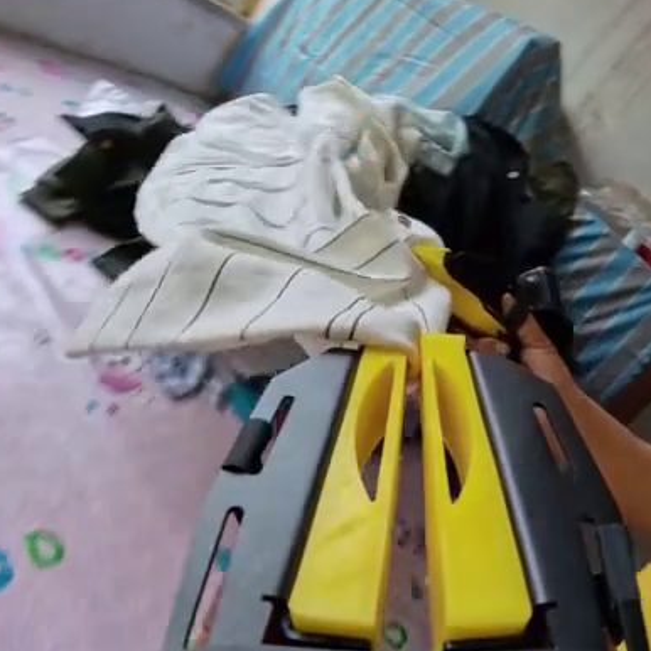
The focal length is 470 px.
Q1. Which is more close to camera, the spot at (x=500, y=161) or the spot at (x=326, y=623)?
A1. spot at (x=326, y=623)

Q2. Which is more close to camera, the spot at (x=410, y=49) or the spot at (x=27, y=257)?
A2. spot at (x=27, y=257)

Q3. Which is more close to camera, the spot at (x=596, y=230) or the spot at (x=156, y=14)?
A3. spot at (x=596, y=230)

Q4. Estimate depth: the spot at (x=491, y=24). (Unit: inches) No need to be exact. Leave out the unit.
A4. 45

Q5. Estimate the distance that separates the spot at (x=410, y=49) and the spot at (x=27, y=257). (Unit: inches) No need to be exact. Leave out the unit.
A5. 48

